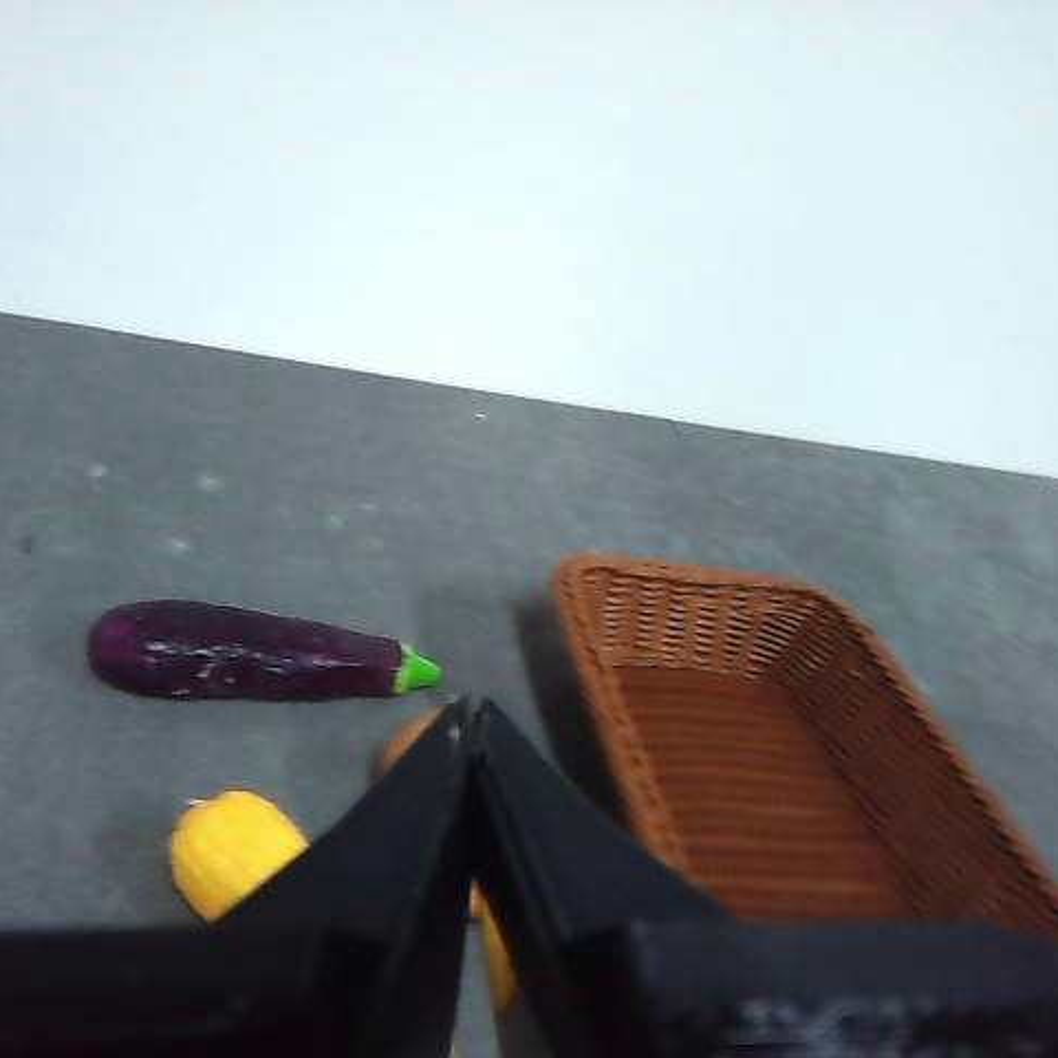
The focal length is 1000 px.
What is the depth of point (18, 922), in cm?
35.9
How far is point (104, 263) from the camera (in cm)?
72.6
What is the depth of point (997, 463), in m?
1.039
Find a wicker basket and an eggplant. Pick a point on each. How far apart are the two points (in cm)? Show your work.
Wicker basket: at (785, 765), depth ≈ 54.3 cm
Eggplant: at (162, 649), depth ≈ 44.9 cm
Difference in the image plane ≈ 31.7 cm
Depth difference = 54.3 − 44.9 = 9.4 cm
Distance = √(difference in the image plane² + depth difference²) = √(31.7² + 9.4²) = 33.1 cm
